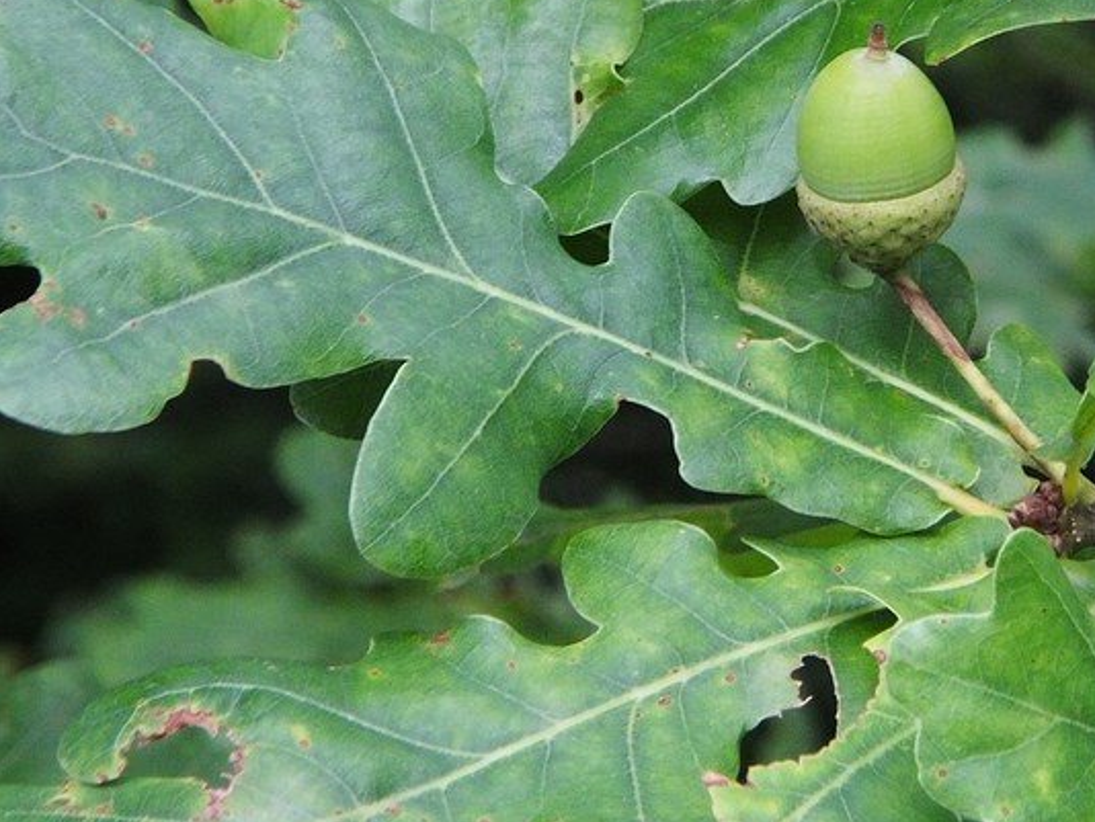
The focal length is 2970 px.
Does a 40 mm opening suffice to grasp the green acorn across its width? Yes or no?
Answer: Yes.
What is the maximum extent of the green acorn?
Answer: 24 mm end to end.
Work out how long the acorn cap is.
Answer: Estimated 15 mm.
